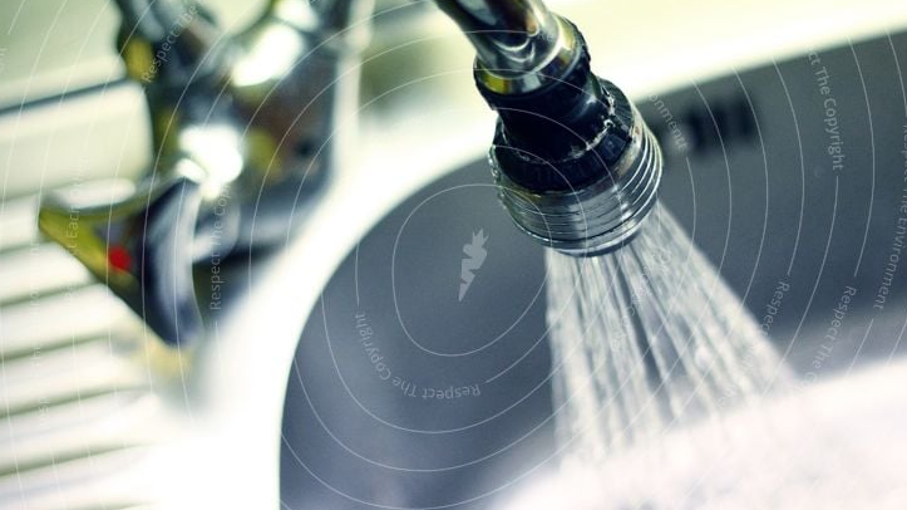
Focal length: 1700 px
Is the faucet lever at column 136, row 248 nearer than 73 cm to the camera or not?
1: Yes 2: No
1
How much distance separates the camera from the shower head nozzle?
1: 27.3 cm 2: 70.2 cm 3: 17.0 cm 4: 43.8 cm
4
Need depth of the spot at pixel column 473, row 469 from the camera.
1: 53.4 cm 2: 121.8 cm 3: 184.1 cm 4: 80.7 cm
1
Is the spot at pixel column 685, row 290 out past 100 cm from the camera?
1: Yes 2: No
2
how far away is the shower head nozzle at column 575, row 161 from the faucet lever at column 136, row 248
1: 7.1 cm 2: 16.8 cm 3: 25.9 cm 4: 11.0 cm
2
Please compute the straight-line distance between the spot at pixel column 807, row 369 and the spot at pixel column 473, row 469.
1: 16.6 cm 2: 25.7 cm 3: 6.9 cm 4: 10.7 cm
4
